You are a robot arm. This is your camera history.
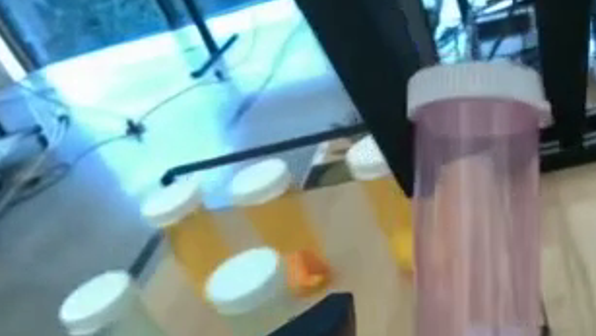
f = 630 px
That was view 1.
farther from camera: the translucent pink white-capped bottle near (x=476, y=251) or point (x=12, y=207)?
point (x=12, y=207)
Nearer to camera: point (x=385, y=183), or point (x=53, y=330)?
point (x=385, y=183)
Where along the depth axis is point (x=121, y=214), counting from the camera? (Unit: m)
3.06
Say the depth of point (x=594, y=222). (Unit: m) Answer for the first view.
0.47
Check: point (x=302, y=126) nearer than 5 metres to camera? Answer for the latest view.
Yes
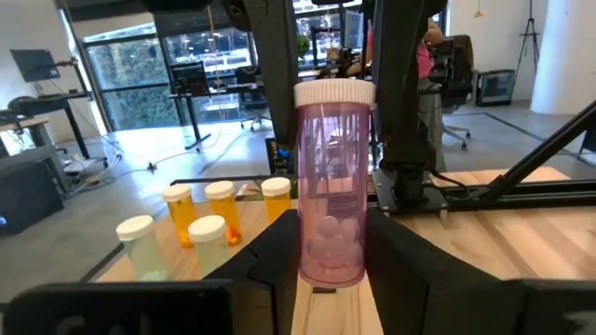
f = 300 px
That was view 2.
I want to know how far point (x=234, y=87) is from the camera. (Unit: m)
4.21
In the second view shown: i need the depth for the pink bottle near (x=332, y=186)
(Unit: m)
0.09
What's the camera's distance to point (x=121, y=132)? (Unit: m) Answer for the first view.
4.05
